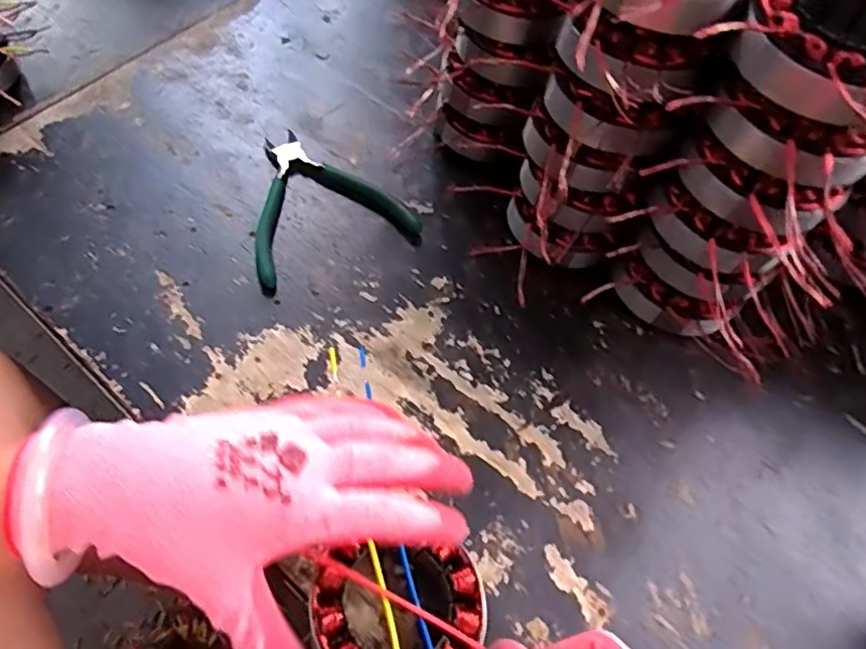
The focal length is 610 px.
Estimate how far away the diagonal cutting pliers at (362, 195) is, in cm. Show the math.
Opposite edges: (254, 232), (422, 231)
Physical size across the view ≈ 13.7 cm
Apparent size = √((422 - 254)² + (232 - 231)²) = 168 px
Depth = focal length × physical size / apparent size = 610 × 13.7 / 168 = 49.7 cm
